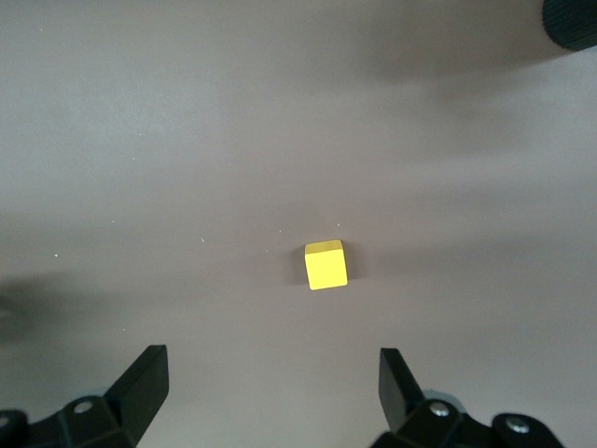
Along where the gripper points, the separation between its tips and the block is 12 in.
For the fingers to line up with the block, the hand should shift 2 in to the right.
